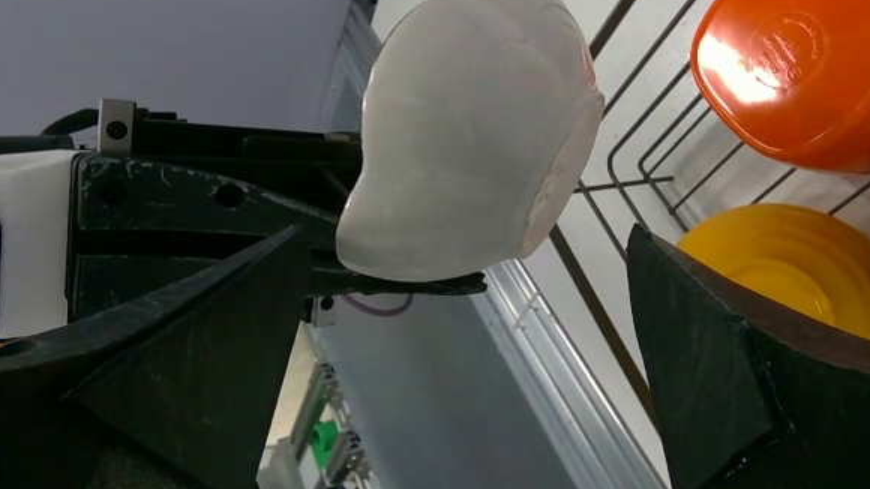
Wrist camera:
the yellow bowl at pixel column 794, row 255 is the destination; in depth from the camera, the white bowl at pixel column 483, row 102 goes farther
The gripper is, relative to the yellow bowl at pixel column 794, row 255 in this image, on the left.
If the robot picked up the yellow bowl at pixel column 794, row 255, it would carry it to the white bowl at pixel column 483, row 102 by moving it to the left in the frame.
